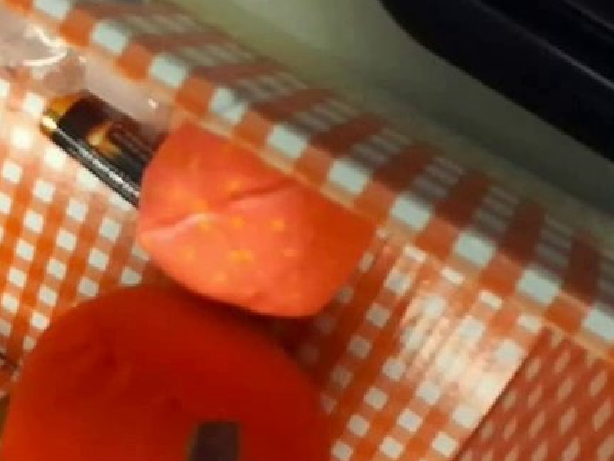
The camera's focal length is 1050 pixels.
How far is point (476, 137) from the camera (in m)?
0.243
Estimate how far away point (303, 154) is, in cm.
15.6
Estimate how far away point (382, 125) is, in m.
0.201
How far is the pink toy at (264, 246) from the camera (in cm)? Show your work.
Real span ≈ 4.8 cm
Edges: (145, 178), (339, 289)
Apparent span = √((339 - 145)² + (289 - 178)²) = 224 px
Depth = focal length × real span / apparent span = 1050 × 4.8 / 224 = 22.5 cm
